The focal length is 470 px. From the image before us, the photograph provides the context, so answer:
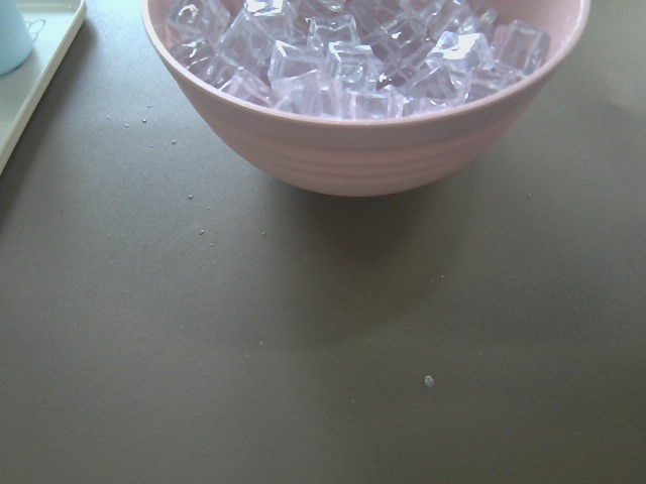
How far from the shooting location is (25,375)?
227mm

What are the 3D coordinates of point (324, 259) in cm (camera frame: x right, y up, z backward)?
(0.1, -0.8, -25.6)

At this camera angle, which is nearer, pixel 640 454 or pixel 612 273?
pixel 640 454

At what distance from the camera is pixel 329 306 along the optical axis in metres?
0.244

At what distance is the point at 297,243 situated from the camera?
10.23 inches

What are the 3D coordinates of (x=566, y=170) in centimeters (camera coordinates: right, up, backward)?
(14.7, 4.5, -28.3)

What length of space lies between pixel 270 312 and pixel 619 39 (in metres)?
0.314

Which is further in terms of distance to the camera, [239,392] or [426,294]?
[426,294]

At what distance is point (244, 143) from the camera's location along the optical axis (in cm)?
18.7

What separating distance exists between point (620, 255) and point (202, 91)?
23.4 cm

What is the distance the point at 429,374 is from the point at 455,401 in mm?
17

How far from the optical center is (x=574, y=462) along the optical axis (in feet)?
0.697

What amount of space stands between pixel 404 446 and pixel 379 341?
49 mm

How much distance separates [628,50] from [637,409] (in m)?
0.249

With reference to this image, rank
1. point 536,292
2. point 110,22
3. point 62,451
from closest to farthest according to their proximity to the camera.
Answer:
1. point 62,451
2. point 536,292
3. point 110,22

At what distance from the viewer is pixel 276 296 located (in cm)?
24.6

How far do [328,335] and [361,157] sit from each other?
10.2 cm

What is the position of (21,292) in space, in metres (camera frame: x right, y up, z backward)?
(-0.158, -0.025, -0.245)

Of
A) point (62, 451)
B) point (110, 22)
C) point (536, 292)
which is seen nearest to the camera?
point (62, 451)

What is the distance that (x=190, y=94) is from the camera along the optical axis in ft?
0.600

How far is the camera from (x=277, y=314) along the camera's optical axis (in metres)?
0.242

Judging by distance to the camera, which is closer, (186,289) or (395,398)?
(395,398)

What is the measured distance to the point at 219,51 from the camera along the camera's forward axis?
0.744ft
